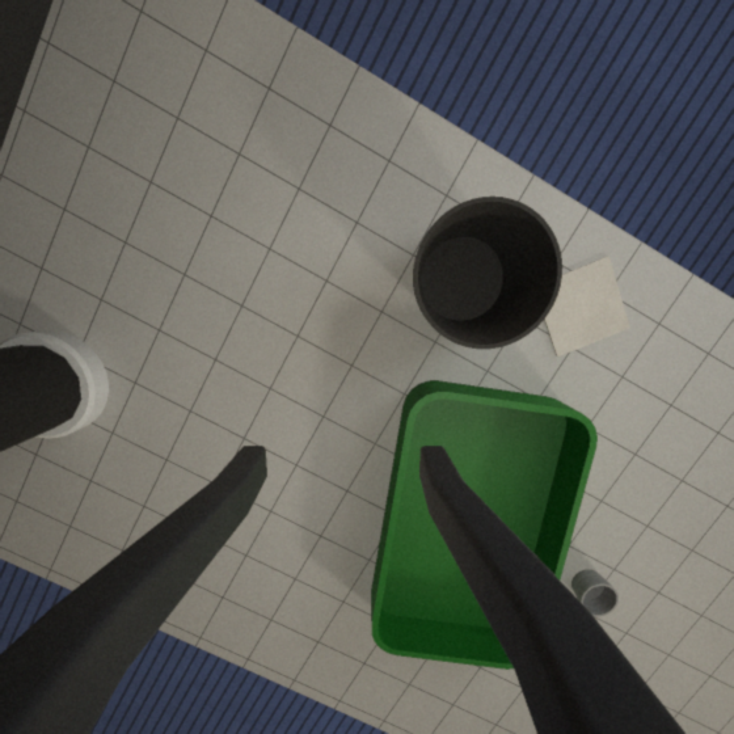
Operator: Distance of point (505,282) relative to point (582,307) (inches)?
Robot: 3
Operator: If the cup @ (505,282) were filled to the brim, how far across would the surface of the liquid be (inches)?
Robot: 4
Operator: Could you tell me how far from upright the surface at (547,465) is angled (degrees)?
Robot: 90
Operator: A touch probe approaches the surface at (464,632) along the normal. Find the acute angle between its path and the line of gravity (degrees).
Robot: 90
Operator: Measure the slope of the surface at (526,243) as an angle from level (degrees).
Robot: 81
